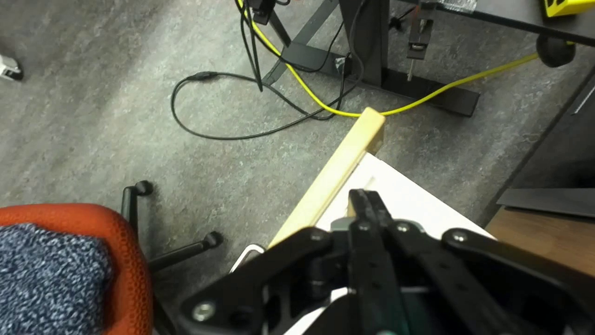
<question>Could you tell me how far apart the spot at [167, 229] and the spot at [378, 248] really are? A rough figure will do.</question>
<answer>~133 cm</answer>
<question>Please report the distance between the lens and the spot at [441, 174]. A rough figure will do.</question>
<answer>~105 cm</answer>
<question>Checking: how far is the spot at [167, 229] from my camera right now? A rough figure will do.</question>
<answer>~131 cm</answer>
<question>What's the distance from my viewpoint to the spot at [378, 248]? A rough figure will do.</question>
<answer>~11 cm</answer>
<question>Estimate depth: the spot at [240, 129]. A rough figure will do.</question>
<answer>~125 cm</answer>
